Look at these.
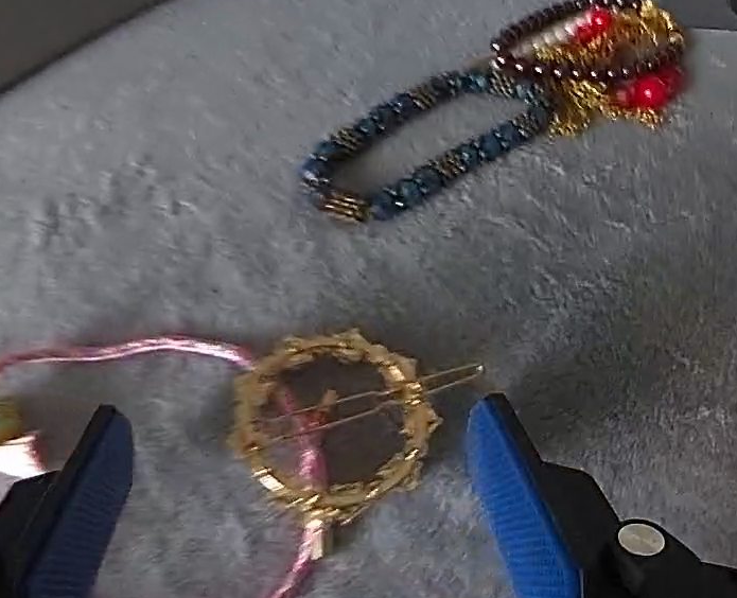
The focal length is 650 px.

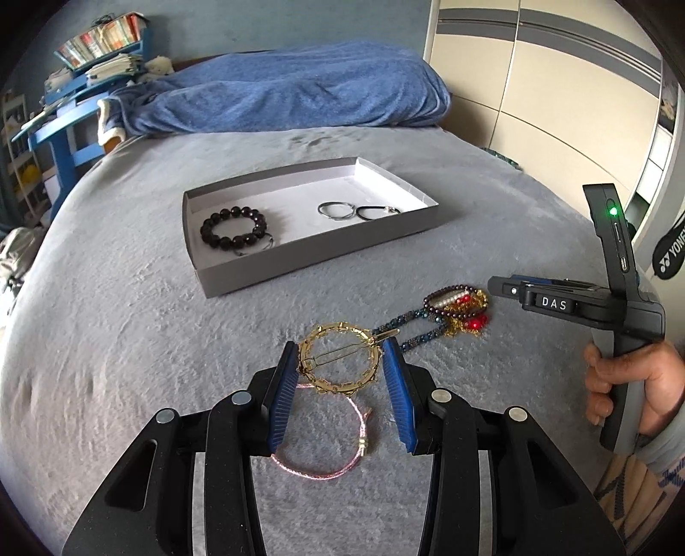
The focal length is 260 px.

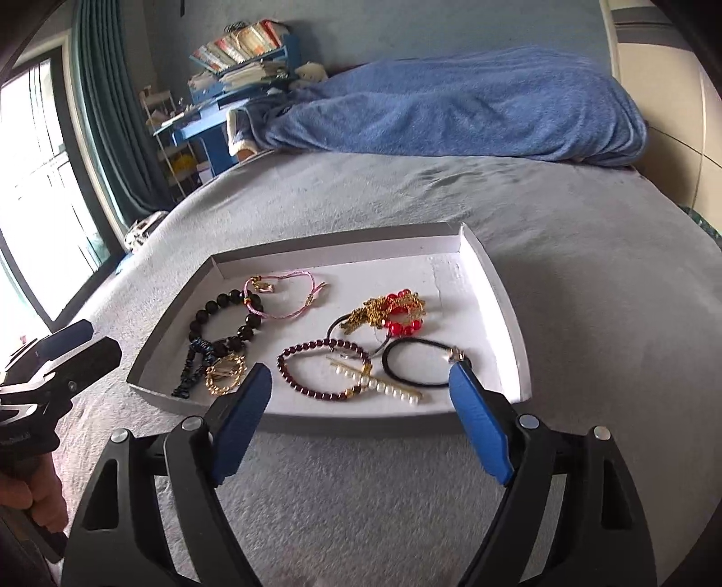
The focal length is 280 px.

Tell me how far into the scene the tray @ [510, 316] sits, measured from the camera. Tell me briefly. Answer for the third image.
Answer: 16.0 centimeters.
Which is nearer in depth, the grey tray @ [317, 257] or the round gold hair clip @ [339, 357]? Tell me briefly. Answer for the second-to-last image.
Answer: It looks like the round gold hair clip is nearer.
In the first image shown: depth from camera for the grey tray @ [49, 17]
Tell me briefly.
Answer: Close to 17.3 centimeters.
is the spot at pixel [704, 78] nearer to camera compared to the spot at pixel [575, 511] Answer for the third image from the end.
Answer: No
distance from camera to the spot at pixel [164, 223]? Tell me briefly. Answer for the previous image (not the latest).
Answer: It's roughly 30.1 centimeters from the lens.
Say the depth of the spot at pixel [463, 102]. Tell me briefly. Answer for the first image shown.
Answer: Around 17.7 centimeters.
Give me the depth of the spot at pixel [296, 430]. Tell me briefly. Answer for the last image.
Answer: 15.0 centimeters from the camera.
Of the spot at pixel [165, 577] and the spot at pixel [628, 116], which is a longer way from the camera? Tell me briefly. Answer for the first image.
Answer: The spot at pixel [628, 116], by depth.
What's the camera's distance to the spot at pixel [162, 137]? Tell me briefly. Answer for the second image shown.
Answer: Its depth is about 65.2 centimeters.
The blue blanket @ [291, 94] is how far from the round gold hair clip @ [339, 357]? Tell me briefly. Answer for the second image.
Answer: I get 91.2 centimeters.
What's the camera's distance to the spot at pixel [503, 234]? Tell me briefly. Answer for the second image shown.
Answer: I'd say 35.5 centimeters.
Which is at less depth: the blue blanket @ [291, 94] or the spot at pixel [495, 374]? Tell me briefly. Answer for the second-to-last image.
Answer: The spot at pixel [495, 374] is in front.
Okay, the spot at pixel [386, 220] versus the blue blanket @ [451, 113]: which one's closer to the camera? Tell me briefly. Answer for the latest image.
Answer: The spot at pixel [386, 220], it seems.
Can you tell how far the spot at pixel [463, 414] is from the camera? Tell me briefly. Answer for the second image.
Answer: The camera is 6.6 centimeters from the spot at pixel [463, 414].
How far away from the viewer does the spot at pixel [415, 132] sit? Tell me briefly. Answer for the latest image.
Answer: The spot at pixel [415, 132] sits about 66.3 centimeters away.
